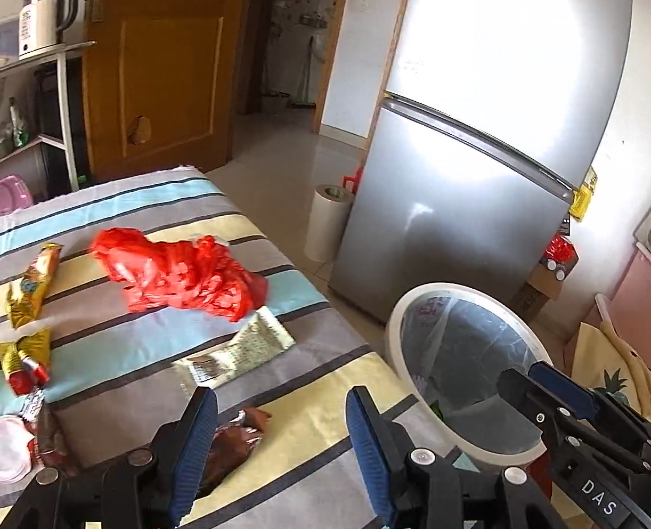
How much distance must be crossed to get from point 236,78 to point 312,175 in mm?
687

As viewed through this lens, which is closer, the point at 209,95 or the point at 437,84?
the point at 437,84

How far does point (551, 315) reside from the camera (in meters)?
1.181

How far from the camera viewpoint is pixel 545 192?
1.874ft

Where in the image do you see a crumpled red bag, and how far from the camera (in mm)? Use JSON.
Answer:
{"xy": [180, 277], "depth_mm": 188}

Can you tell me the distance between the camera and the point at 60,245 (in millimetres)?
230

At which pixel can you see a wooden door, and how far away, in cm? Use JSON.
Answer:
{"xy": [164, 43], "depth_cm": 94.6}

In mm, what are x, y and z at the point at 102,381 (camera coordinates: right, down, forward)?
(-141, 71, 162)

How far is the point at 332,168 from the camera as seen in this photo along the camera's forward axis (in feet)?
6.439

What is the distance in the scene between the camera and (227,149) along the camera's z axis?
1643mm

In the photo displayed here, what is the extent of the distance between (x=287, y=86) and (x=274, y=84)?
0.243 metres

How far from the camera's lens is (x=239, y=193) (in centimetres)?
145.2

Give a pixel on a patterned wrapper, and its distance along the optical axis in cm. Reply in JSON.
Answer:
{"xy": [234, 356], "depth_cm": 18.8}

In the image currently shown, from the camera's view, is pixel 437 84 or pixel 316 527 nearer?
pixel 316 527

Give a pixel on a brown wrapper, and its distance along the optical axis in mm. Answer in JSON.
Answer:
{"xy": [234, 441], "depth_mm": 147}

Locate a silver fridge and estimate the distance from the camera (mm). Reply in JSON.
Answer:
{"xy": [473, 148], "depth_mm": 616}

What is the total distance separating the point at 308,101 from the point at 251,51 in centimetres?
109.5

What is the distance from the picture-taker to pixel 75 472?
0.353 ft

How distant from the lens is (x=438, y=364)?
46.6cm

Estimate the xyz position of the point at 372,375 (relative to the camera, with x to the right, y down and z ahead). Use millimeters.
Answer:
(34, 77, 220)

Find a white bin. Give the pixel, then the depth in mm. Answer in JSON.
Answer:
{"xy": [400, 320], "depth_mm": 331}

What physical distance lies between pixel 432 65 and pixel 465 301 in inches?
19.80

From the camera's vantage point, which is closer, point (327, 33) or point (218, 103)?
point (218, 103)
